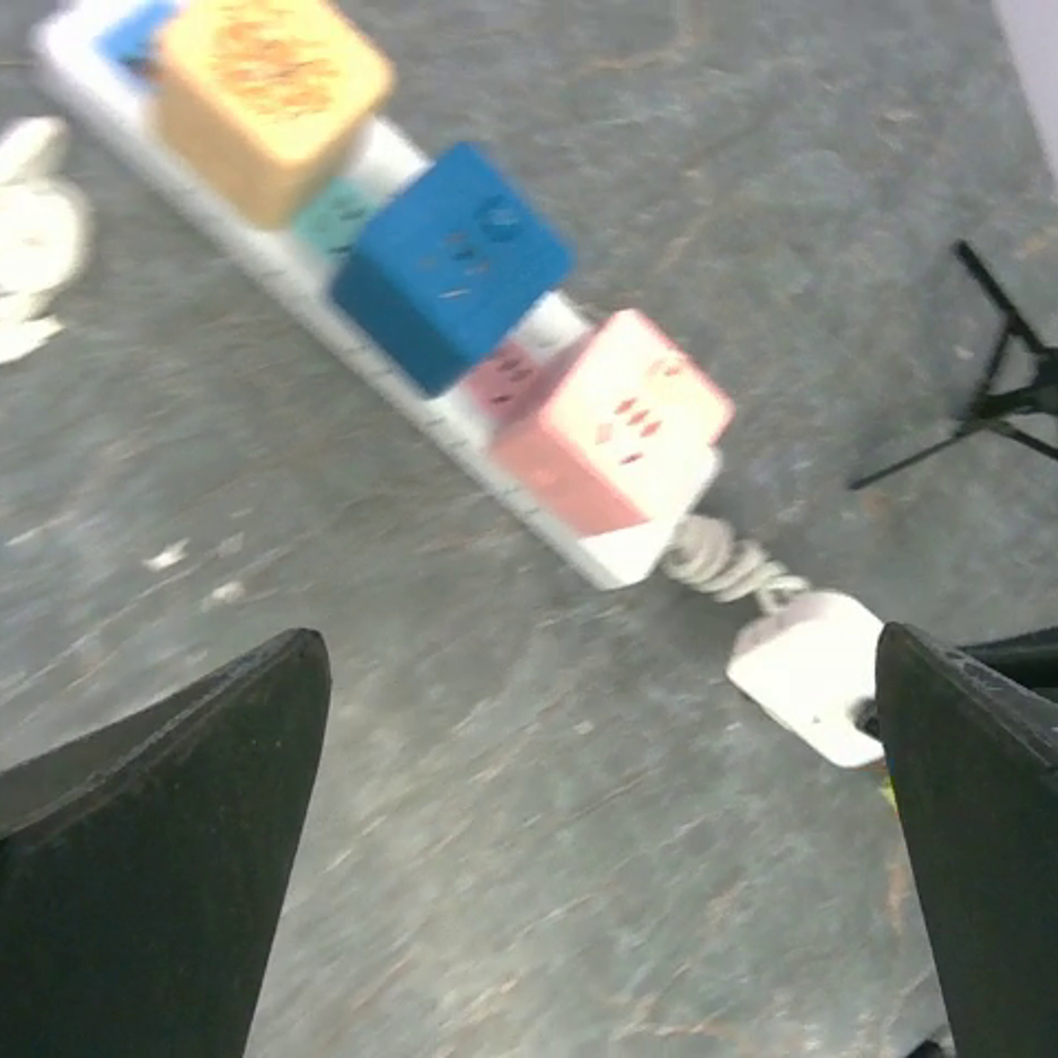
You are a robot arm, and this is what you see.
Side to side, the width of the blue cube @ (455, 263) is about 2.9 inches.
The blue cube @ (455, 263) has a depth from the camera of 12.7 inches.
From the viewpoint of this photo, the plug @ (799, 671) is 13.4 inches away.
